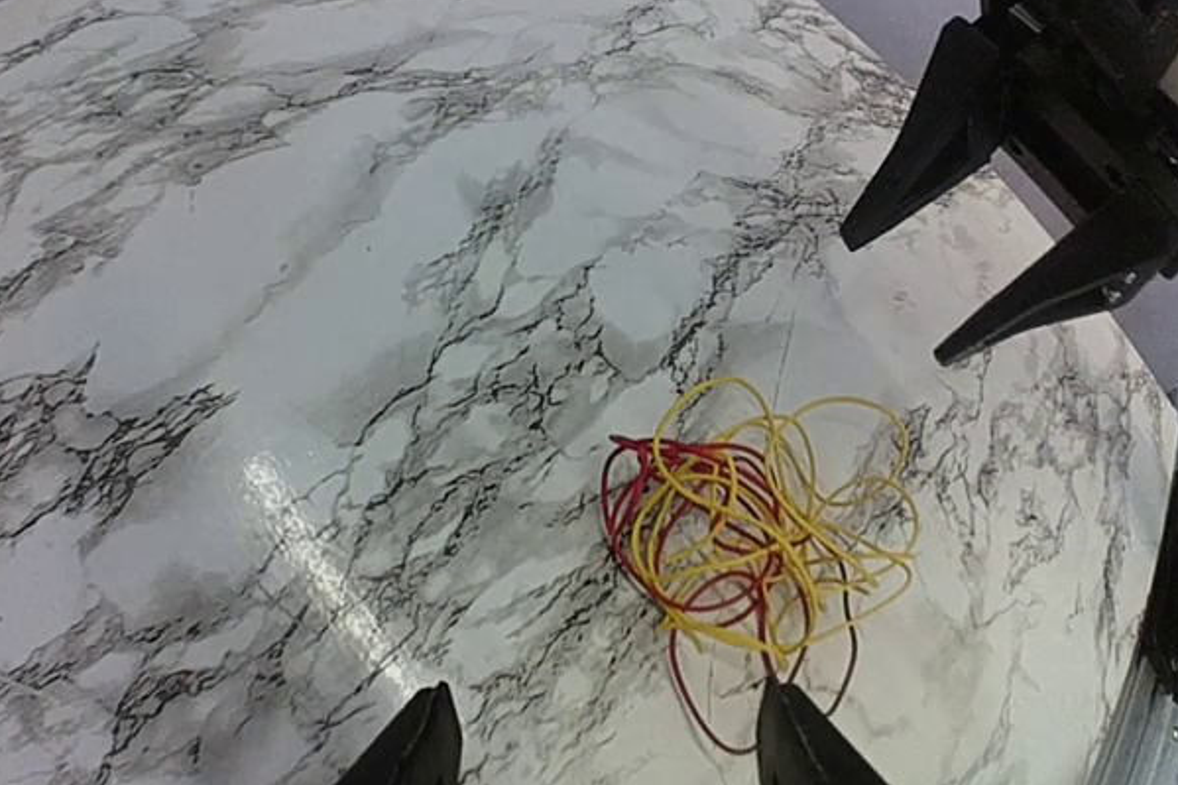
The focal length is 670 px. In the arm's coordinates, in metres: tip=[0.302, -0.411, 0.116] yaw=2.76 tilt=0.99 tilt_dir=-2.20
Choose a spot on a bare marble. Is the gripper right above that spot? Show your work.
Bare marble: at (364, 209)
Where the gripper would land: (488, 718)
Offset right in the image ≈ -0.064 m
Offset up in the image ≈ 0.182 m
Image right, in the arm's axes = (cos(yaw), sin(yaw)) = (cos(2.76), sin(2.76)) = (-0.928, 0.372)
Image up, in the arm's axes = (-sin(yaw), cos(yaw)) = (-0.372, -0.928)
Move = offset right * image right + offset up * image up = -0.064 * (-0.928, 0.372) + 0.182 * (-0.372, -0.928) = (-0.008, -0.193) m
Target = tip + move = (0.302, -0.411) + (-0.008, -0.193) = (0.294, -0.604) m
Length of the move = sqrt((-0.008)^2 + (-0.193)^2) = 0.193 m
Lined up (within 0.02 m)? 0.193 >= 0.02, so no
